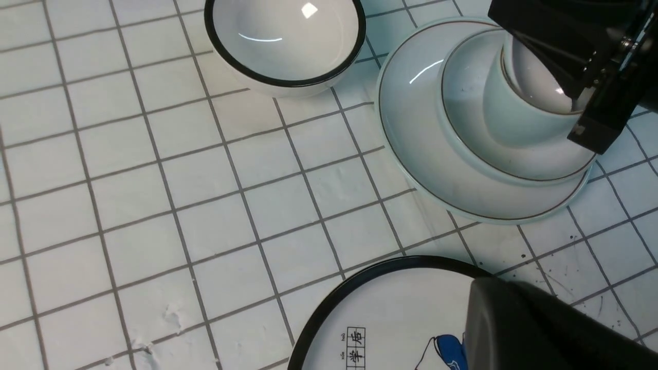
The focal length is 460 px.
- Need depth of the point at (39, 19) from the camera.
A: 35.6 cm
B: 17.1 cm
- A
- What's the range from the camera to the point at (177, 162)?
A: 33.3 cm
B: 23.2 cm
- A
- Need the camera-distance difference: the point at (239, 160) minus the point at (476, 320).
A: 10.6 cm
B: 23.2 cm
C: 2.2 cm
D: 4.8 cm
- B
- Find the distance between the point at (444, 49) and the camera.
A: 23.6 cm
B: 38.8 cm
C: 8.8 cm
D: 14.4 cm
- B
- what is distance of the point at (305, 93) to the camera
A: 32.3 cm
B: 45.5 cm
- A
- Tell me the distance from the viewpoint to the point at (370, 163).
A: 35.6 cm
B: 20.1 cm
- A
